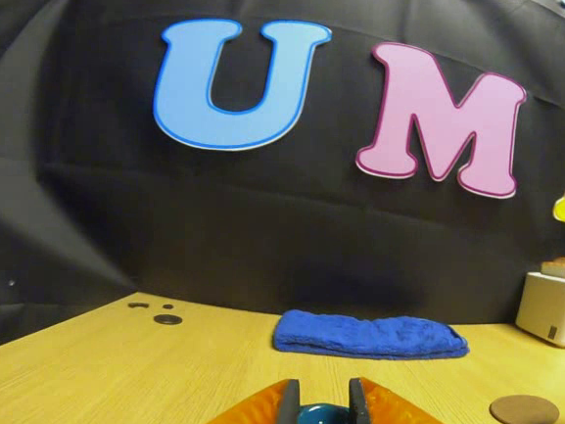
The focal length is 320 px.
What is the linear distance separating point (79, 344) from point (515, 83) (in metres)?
1.03

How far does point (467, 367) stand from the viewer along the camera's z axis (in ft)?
1.22

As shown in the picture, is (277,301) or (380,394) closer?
(380,394)

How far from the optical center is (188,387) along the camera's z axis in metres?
0.30

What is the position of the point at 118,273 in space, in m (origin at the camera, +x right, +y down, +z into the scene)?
(-0.394, 0.153, 0.669)

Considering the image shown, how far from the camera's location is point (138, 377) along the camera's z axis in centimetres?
29.9

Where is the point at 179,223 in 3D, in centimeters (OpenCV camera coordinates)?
(-21.3, 2.4, 63.0)

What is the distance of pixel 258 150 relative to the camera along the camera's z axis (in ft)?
1.97

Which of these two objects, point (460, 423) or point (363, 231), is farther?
point (363, 231)

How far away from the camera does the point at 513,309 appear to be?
0.59 metres

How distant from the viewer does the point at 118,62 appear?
576 mm

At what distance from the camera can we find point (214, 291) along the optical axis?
65.4 cm

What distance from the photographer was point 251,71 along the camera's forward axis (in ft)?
1.92

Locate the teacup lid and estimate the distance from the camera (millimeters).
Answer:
[323, 423], 102 millimeters

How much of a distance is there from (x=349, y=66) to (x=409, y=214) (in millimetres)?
371

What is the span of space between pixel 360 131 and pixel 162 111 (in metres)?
0.40

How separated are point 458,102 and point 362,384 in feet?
2.16

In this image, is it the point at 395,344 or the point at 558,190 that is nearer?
the point at 395,344
